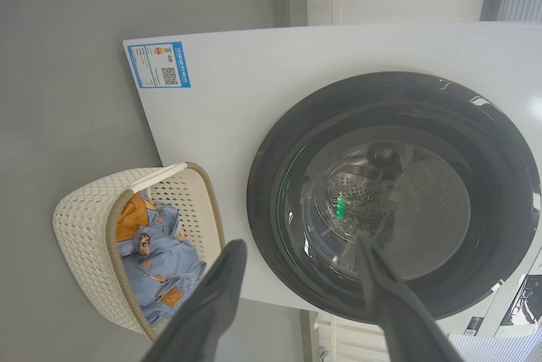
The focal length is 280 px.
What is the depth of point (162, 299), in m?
0.486
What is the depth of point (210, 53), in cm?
41.3
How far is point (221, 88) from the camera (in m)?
0.437
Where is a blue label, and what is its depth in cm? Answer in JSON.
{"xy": [159, 64], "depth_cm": 44.1}
